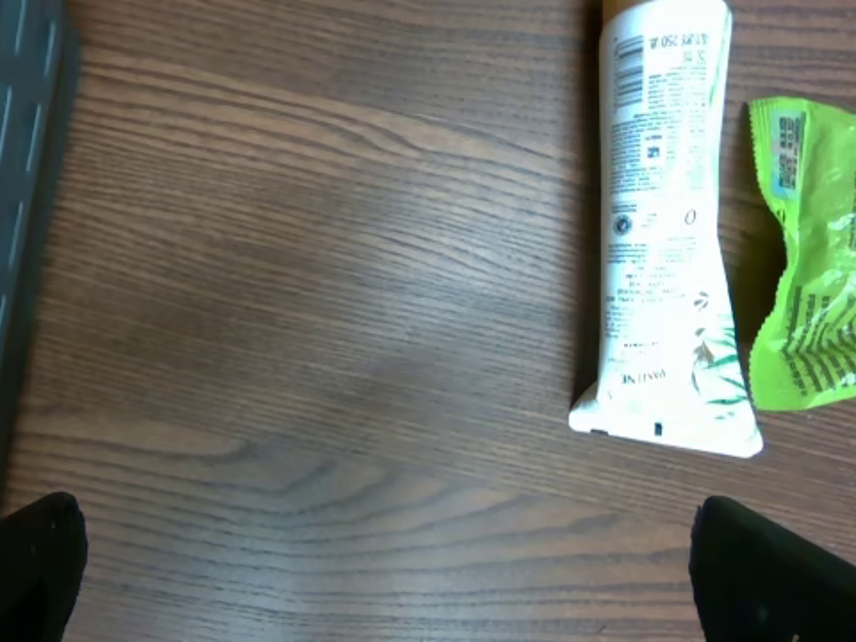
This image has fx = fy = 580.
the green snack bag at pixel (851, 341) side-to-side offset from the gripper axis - right by 8 inches
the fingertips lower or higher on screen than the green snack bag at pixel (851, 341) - lower
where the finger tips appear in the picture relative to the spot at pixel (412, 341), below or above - below
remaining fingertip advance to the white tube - 5 inches
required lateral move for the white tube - right
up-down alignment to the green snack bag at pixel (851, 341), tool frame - down by 2 inches
